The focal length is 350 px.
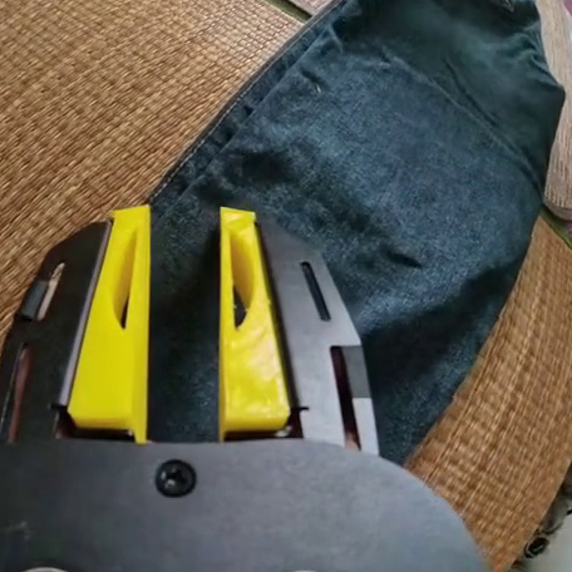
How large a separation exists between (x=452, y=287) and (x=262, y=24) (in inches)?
12.94

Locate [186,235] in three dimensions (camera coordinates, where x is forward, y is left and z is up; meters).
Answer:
(0.250, 0.073, 0.036)

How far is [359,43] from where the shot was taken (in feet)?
1.113

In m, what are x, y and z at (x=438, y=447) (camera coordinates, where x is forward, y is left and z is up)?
(0.315, -0.148, -0.153)

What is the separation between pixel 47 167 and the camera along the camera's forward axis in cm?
22.8

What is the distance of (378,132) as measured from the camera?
32.1cm

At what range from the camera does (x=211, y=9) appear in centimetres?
29.9

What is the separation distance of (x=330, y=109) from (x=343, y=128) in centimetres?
2.2

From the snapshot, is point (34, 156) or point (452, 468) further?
point (452, 468)

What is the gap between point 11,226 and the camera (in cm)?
21.4

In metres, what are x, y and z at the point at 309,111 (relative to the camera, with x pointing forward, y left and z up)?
(0.293, -0.027, 0.153)

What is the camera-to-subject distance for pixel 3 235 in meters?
0.212

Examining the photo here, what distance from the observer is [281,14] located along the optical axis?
1.069 ft

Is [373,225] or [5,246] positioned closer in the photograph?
[5,246]

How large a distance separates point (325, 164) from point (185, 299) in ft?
0.526

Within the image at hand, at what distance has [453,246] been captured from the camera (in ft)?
1.069

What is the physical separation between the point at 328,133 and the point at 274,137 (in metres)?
0.054

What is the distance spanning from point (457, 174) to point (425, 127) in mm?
59

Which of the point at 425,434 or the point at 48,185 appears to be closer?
the point at 48,185

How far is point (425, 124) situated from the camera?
1.135ft

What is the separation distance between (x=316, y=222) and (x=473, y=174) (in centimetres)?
20.5
